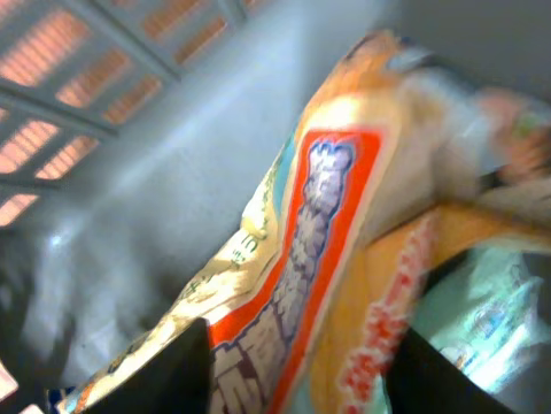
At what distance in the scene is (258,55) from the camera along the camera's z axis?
0.163m

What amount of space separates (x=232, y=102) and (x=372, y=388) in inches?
5.18

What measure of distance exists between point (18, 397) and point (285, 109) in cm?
17.2

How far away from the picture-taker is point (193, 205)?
173 mm

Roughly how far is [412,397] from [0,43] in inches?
4.76

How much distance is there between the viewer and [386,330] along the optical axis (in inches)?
2.76

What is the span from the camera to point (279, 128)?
16.7cm

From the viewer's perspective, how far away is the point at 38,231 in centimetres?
17.6

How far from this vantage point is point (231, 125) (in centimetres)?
16.8

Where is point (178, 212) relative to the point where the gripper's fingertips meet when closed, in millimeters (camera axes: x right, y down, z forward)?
(-48, -31, 79)

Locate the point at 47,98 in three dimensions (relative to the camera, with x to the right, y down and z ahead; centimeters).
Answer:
(-7.1, -3.4, 11.9)

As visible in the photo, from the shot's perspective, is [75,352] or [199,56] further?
[75,352]

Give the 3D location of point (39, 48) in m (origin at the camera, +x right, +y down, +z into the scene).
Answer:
(-0.063, -0.042, 0.102)

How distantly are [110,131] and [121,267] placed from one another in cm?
6.4

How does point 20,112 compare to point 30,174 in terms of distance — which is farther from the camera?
point 30,174

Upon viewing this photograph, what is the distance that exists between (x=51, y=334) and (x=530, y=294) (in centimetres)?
22.5

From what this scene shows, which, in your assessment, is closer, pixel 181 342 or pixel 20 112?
pixel 181 342

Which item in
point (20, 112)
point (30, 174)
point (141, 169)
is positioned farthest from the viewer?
point (141, 169)

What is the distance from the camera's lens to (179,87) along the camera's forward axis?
0.522 ft

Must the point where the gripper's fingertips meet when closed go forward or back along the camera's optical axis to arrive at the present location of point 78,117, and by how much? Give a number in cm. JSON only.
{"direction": "forward", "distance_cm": 4.0}

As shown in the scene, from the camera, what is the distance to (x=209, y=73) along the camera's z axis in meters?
0.161

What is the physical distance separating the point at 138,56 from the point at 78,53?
0.071 feet

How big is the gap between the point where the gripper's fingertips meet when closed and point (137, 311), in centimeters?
11.1

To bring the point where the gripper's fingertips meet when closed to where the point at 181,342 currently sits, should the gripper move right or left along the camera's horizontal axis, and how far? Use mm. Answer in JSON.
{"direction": "left", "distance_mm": 24}

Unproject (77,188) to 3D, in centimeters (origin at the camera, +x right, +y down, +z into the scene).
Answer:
(-8.9, -0.9, 17.1)

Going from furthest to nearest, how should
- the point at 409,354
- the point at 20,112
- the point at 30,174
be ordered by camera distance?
the point at 30,174
the point at 20,112
the point at 409,354

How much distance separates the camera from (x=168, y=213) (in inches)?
6.88
